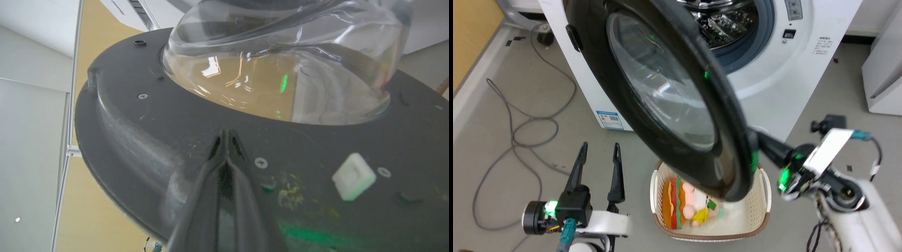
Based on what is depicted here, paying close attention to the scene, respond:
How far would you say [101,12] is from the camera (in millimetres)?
995

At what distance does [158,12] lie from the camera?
40.3 cm
